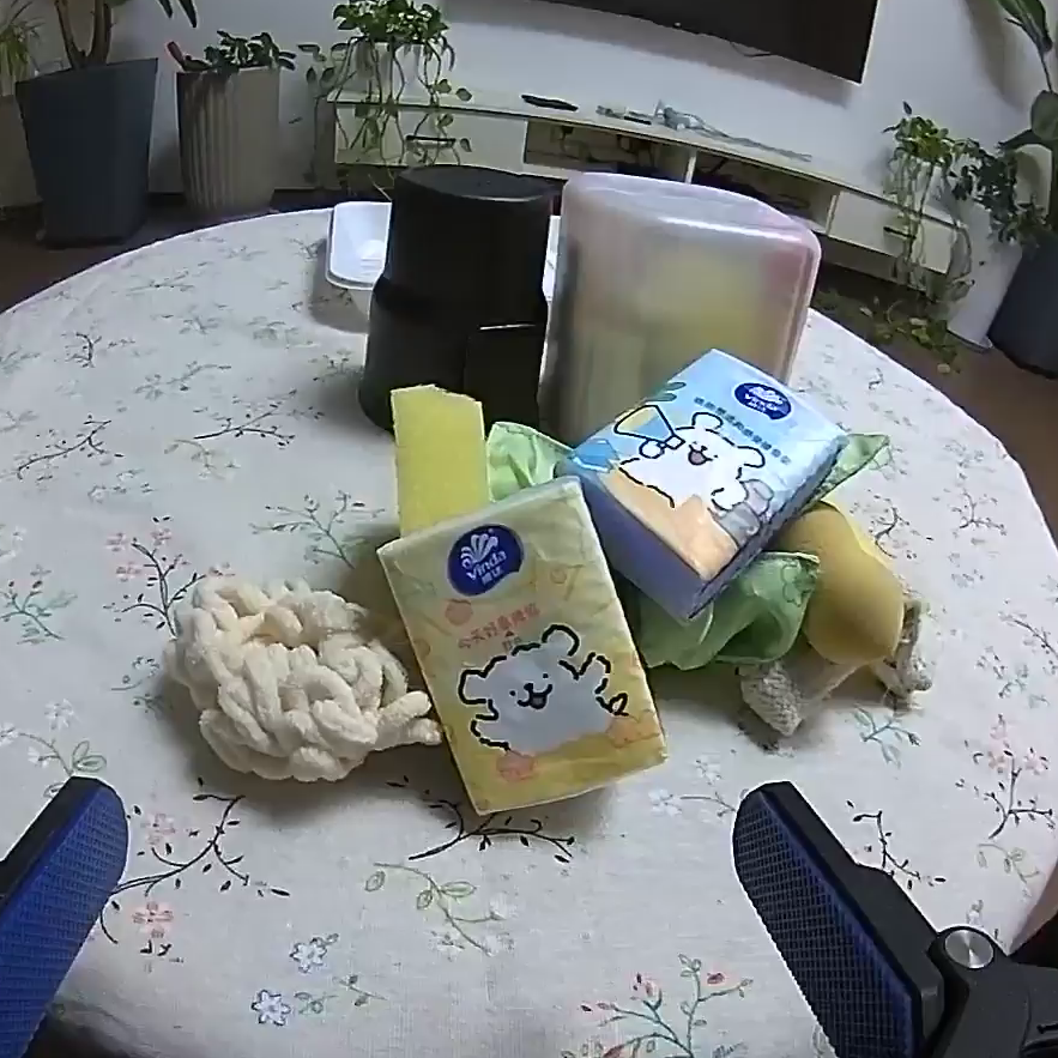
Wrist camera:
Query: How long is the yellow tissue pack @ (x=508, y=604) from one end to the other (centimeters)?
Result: 7.5
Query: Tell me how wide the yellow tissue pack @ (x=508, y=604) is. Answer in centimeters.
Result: 5.0
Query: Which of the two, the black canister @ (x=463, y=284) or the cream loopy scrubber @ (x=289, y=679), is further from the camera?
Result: black canister
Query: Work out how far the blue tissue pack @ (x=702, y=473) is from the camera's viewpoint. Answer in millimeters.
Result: 182
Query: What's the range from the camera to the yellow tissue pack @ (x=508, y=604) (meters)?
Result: 0.174
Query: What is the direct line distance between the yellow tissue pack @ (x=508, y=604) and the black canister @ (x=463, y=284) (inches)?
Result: 6.6
